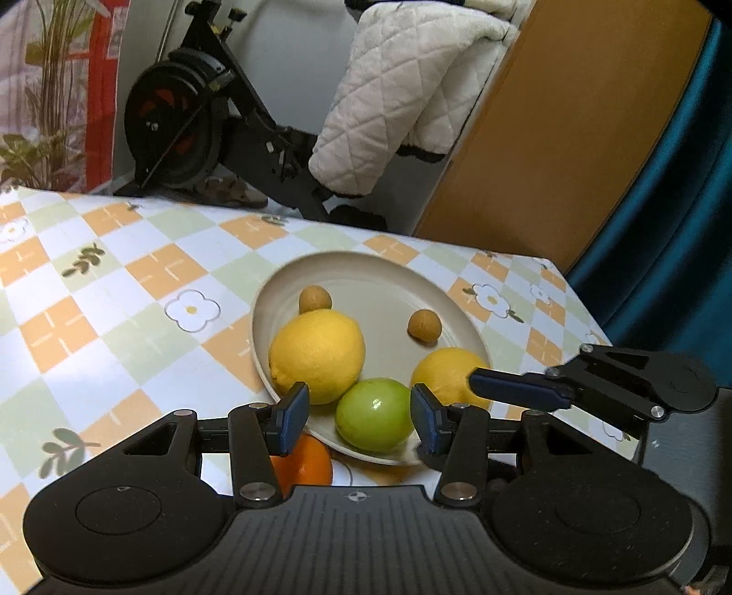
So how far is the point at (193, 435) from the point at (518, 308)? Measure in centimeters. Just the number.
40.4
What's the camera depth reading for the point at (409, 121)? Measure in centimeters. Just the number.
61.7
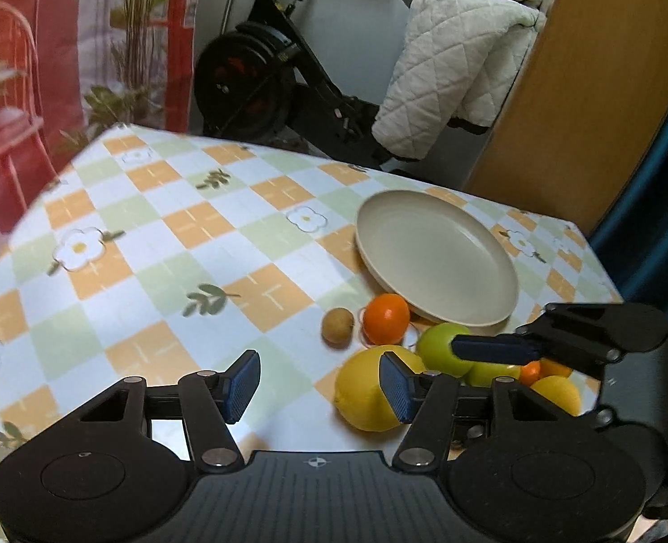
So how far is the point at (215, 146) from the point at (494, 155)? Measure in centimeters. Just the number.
54.6
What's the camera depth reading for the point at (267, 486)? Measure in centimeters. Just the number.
5.1
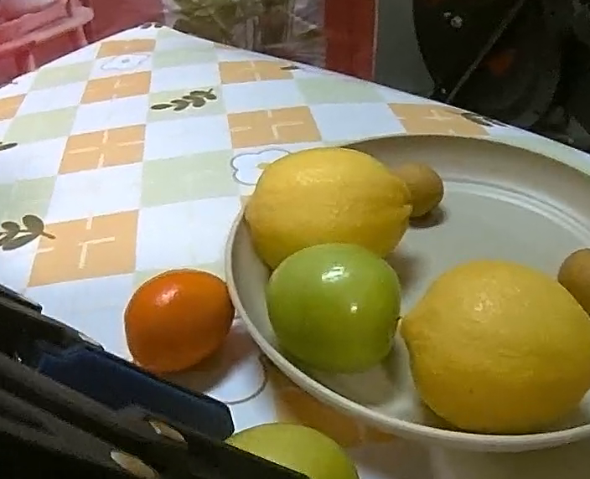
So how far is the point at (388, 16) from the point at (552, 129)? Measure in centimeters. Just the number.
48.1
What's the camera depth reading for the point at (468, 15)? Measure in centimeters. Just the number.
120.2
